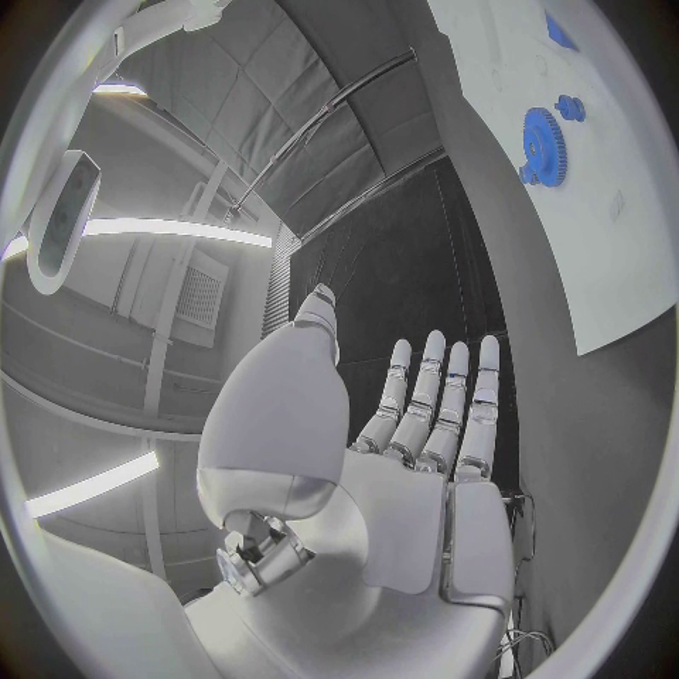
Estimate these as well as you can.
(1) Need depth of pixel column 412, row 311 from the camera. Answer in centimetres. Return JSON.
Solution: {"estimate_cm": 82.9}
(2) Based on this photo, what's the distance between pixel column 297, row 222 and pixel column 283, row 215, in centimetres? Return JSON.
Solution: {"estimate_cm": 12.6}
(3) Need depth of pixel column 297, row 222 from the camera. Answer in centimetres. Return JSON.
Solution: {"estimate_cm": 146.0}
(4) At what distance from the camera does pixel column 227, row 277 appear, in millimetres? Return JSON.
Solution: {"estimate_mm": 2222}
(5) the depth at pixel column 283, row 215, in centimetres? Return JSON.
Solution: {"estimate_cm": 140.0}
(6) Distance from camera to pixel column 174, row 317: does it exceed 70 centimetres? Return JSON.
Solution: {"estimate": true}
